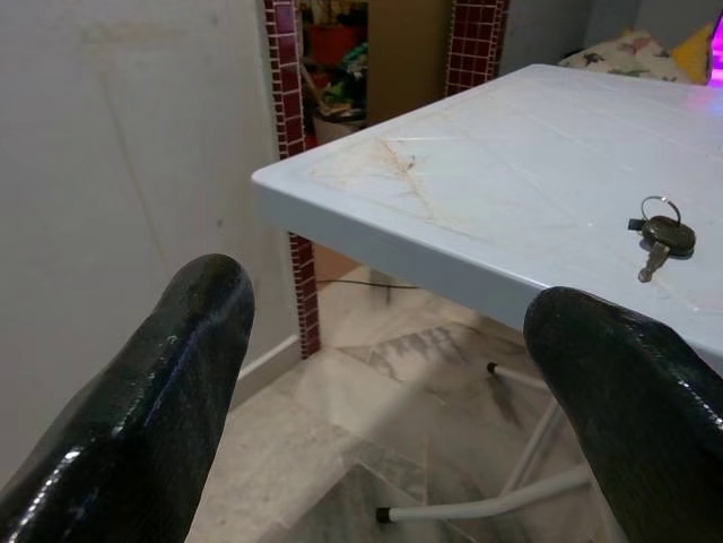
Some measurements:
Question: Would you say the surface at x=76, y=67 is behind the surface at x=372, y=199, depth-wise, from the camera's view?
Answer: Yes

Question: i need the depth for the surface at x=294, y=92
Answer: 37.1 inches

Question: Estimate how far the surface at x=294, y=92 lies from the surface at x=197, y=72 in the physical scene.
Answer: 8.0 inches

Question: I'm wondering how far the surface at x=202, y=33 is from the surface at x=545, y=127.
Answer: 23.5 inches

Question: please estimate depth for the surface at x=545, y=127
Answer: 24.5 inches

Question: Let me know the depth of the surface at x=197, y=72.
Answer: 31.9 inches

